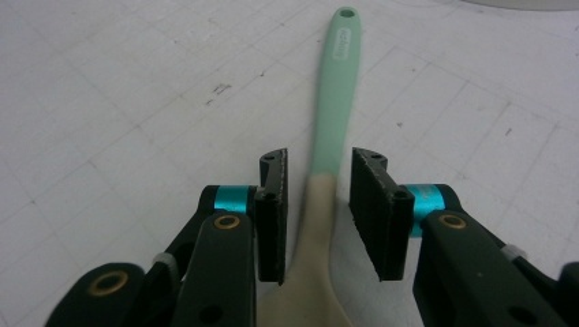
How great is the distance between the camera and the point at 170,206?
112 mm

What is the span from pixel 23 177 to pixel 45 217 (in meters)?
0.024

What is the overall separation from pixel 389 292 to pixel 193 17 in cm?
17.4

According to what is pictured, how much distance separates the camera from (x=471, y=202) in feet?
0.354

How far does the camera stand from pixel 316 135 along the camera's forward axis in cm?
12.4

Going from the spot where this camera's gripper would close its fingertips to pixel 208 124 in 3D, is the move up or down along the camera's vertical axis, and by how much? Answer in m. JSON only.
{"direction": "up", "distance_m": 0.024}

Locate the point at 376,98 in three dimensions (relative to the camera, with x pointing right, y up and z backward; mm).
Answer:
(40, 29, -135)

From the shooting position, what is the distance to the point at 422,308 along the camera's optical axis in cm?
6.8

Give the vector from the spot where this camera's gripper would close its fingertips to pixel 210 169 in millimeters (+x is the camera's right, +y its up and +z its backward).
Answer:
(-40, 4, -7)

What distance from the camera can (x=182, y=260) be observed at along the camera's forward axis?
0.067 meters

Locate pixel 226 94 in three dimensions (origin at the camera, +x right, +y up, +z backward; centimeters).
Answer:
(-3.0, 3.2, -14.0)

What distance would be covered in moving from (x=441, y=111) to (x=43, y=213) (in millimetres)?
168

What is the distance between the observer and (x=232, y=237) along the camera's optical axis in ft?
0.199

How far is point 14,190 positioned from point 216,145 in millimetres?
82

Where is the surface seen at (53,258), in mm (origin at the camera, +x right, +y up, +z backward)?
(-83, -34, -104)

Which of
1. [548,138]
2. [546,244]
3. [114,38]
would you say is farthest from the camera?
[114,38]

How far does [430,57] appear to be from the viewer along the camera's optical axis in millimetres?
148

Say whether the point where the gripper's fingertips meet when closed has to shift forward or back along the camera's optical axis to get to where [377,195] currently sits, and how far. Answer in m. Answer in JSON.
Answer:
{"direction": "back", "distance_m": 0.036}

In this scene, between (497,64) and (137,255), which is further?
(497,64)

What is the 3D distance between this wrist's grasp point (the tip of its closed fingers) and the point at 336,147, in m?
0.019

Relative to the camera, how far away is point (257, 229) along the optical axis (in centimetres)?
7.1

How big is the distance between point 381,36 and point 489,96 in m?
0.061

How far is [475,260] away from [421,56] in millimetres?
122

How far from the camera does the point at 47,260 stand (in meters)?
0.103

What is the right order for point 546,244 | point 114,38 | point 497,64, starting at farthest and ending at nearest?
1. point 114,38
2. point 497,64
3. point 546,244

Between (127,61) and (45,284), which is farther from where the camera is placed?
(127,61)
